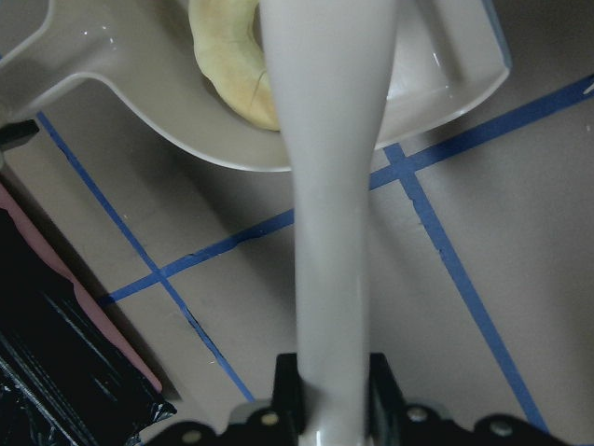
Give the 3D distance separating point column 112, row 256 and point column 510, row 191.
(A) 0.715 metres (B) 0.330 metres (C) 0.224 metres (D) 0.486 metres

(B) 0.330 metres

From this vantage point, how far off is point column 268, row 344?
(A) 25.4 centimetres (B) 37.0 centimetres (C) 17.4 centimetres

(B) 37.0 centimetres

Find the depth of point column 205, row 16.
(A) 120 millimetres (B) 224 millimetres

(B) 224 millimetres

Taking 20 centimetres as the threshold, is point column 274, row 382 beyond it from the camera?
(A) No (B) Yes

(A) No

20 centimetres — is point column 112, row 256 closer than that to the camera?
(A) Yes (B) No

(B) No

